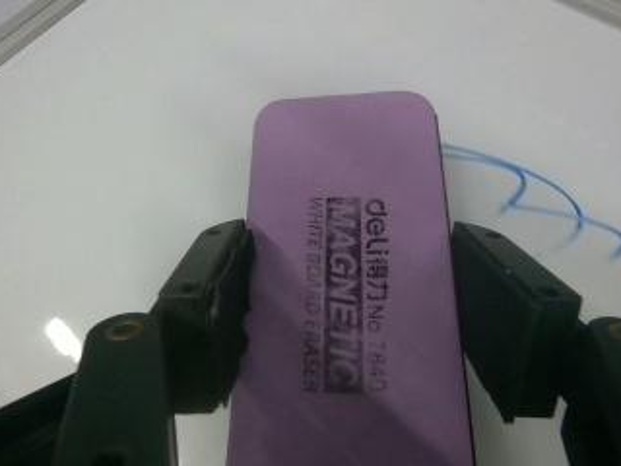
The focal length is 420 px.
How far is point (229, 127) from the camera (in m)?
0.154
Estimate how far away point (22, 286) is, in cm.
13.9
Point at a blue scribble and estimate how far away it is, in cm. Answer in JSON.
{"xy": [457, 152], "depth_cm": 14.2}
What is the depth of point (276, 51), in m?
0.165
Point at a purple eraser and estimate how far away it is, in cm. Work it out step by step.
Location: (350, 393)
Edges: (253, 279), (451, 279)
Apparent size = 451 − 253 = 198 px
Actual size ≈ 4.0 cm
Distance = focal length × actual size ÷ apparent size = 420 × 4.0 ÷ 198 = 8.5 cm
